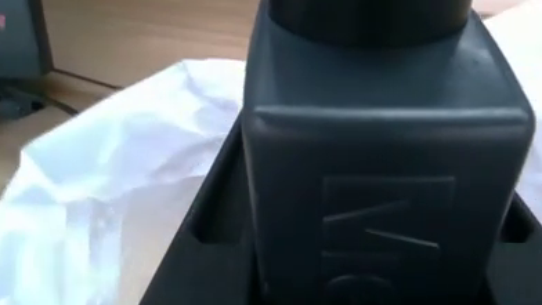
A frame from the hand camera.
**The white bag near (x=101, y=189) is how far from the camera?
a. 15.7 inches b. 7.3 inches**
b

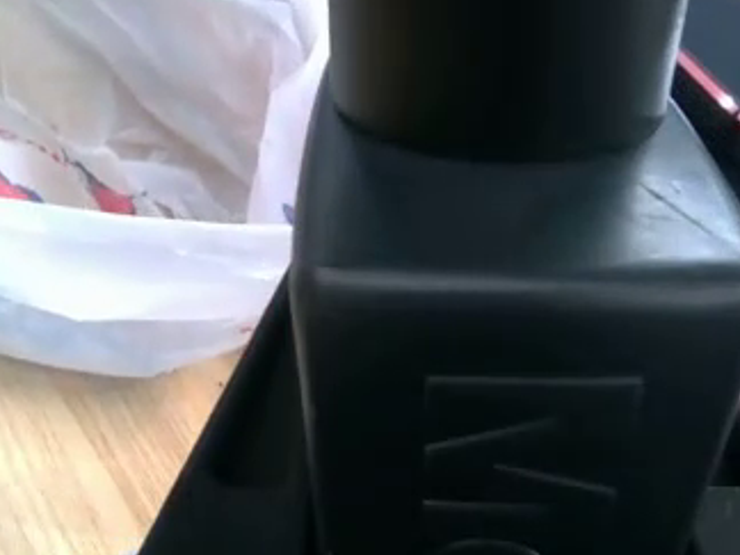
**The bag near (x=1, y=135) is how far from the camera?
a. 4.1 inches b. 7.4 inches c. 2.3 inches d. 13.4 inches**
d

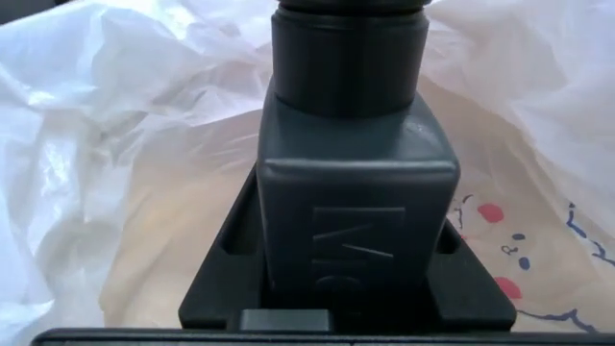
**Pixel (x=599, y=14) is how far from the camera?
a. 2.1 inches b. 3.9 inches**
b

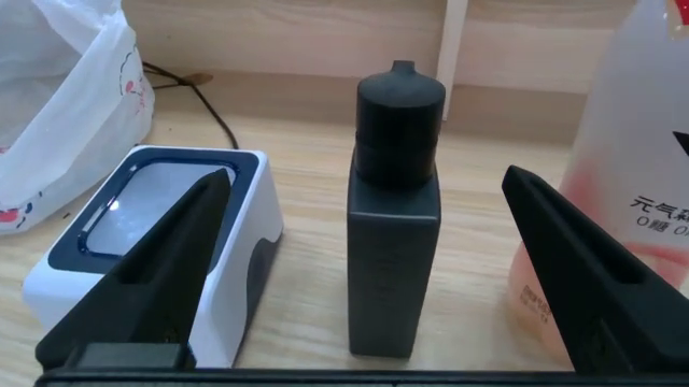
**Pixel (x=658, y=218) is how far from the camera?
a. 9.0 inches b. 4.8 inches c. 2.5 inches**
b

